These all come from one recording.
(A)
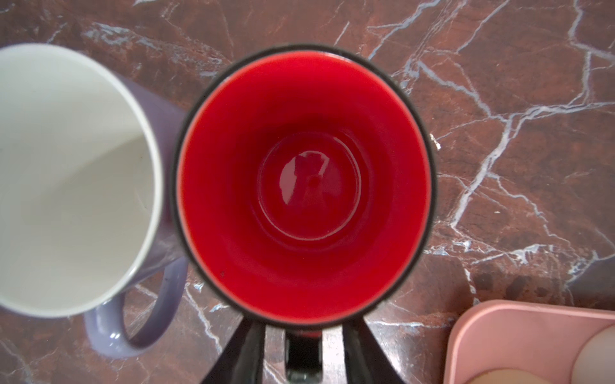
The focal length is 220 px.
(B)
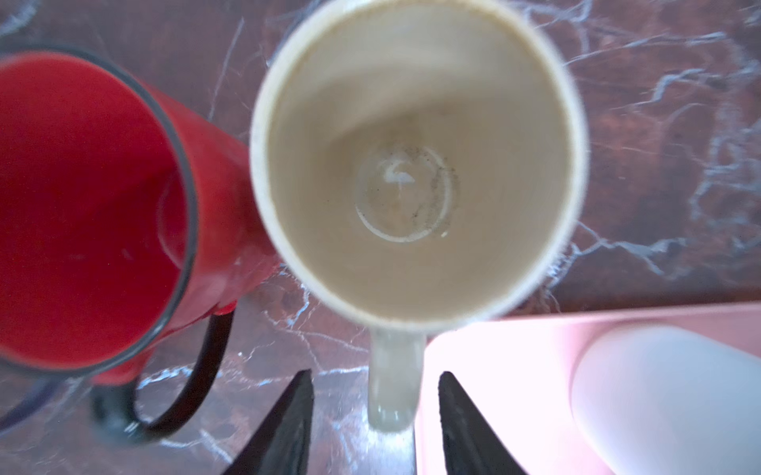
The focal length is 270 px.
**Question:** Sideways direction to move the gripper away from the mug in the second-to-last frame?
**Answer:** right

